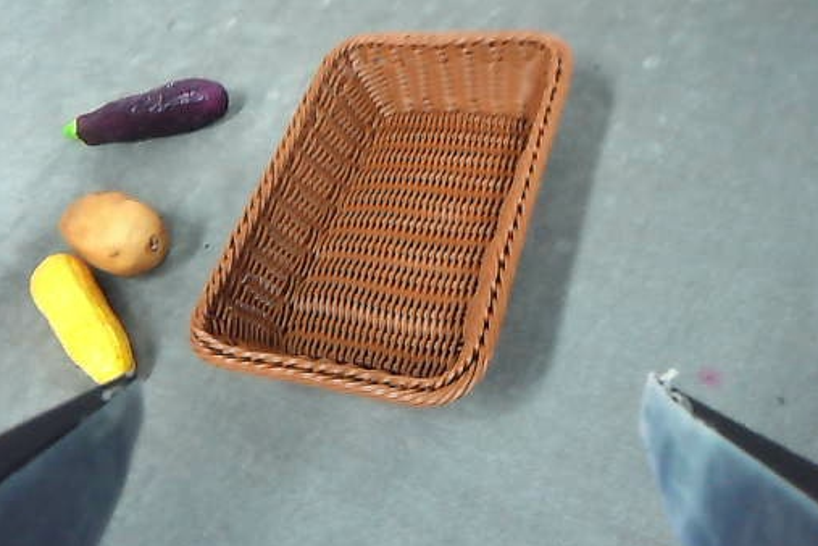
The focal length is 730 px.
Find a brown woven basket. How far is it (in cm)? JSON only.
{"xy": [362, 275], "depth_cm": 49.8}
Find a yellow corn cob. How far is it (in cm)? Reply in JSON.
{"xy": [68, 296], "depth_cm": 52.5}
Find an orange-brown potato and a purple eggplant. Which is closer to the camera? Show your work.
Orange-brown potato: at (112, 230), depth ~ 53.1 cm
Purple eggplant: at (183, 105), depth ~ 62.1 cm
Comparison: 53.1 < 62.1
Answer: orange-brown potato
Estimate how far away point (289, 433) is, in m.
0.456
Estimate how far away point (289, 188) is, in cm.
50.9
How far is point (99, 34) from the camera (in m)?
0.775
